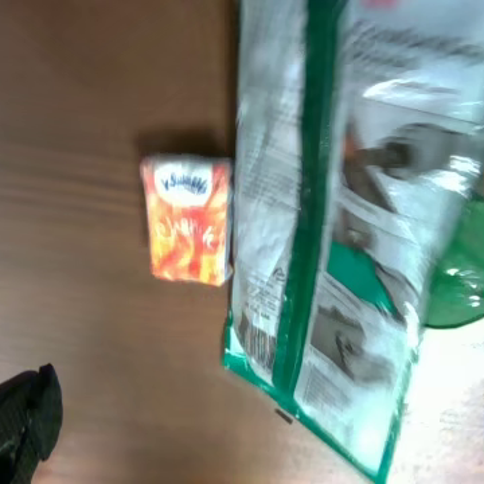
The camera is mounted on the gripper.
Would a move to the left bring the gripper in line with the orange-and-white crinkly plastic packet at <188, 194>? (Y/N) Y
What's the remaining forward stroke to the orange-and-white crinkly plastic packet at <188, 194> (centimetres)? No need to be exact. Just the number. 16
